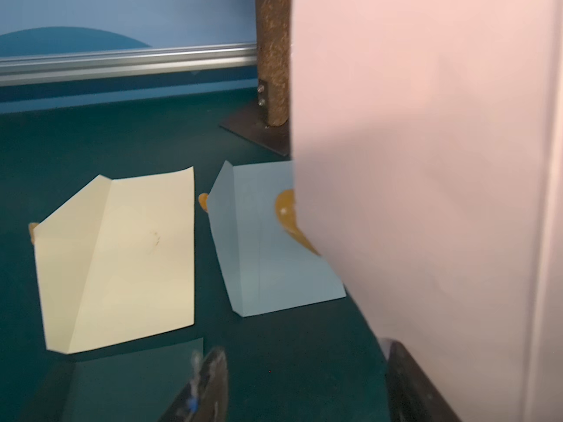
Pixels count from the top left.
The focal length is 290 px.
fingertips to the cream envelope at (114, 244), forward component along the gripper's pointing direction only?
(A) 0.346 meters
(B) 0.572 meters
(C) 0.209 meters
(C)
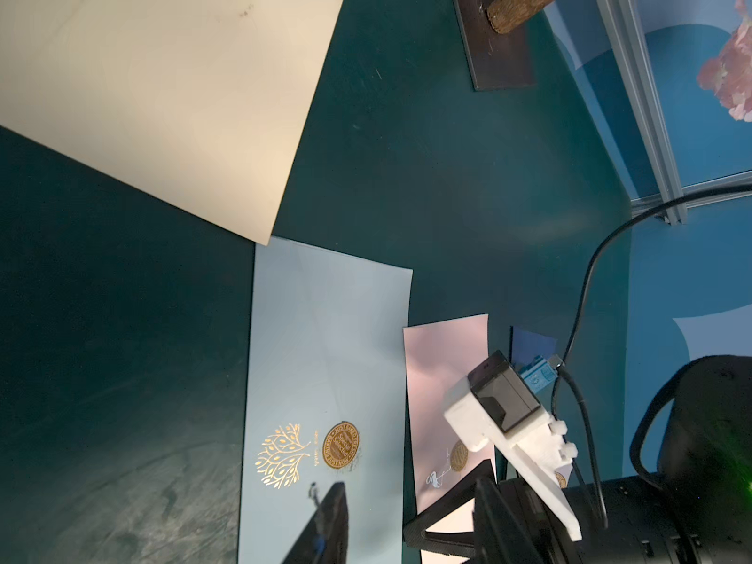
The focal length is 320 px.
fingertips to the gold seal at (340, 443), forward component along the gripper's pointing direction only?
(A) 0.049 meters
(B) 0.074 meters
(B)
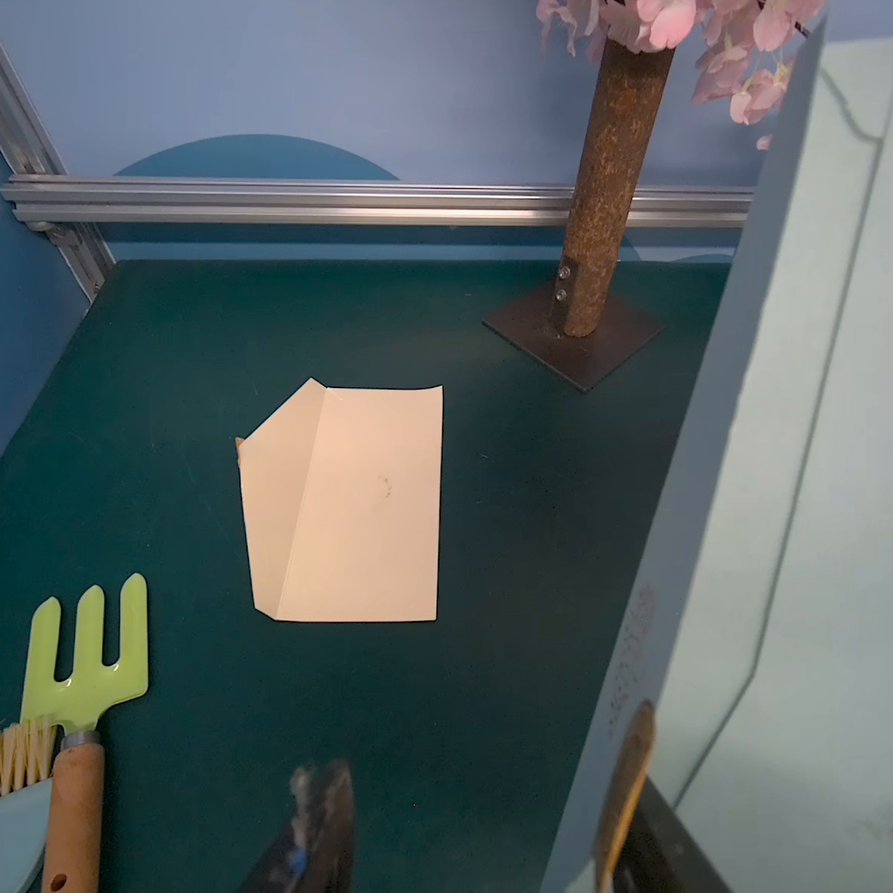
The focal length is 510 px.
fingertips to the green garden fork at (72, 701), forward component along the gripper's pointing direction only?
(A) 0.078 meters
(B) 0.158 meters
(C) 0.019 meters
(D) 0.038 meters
(B)
